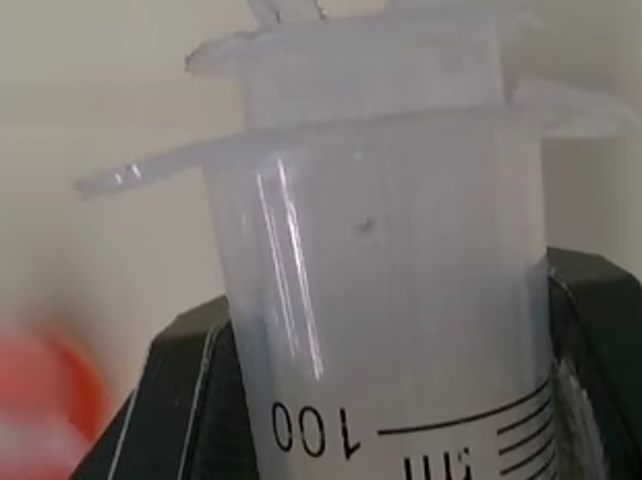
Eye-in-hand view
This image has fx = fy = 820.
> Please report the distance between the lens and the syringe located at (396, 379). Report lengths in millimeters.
Maybe 77 mm.
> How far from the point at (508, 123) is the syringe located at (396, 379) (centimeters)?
Looks like 2.6 cm.
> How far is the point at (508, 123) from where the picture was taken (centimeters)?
Around 7.7 cm.
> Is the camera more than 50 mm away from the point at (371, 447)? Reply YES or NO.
YES.
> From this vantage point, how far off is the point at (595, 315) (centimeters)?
Maybe 7.7 cm.
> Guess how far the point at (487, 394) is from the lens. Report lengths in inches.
The depth is 3.1 in.
